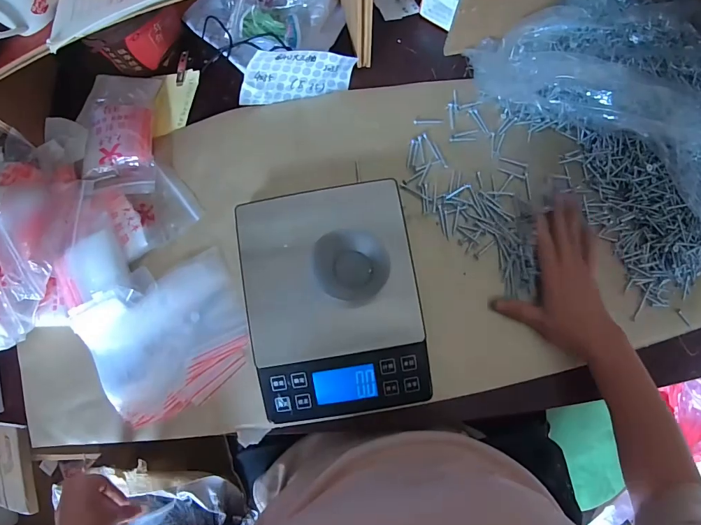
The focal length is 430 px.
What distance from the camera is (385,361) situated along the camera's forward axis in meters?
0.400

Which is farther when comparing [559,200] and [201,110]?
[201,110]

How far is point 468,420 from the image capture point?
43.8 cm

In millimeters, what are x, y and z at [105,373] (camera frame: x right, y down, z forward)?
(-267, 115, 402)

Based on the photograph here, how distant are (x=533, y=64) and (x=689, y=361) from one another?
1.364ft

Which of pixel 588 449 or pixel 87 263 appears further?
pixel 588 449

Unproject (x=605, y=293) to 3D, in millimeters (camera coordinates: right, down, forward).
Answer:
(288, 30, 424)

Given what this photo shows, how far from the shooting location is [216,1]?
499mm

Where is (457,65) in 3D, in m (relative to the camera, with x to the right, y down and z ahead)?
(0.130, -0.247, 0.483)

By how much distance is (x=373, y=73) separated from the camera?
48.3cm

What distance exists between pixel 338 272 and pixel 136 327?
0.730ft

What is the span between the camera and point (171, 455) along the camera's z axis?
53.4 centimetres

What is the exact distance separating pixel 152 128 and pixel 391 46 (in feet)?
1.025

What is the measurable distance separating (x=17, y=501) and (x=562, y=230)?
91.6cm

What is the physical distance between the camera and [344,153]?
457mm

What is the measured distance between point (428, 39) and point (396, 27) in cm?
4.4

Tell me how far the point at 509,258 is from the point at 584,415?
1.312 ft

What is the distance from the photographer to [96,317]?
40.7 cm

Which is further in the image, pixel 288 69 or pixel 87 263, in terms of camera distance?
pixel 288 69

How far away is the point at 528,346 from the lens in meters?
0.402

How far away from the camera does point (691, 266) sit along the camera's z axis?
395 mm
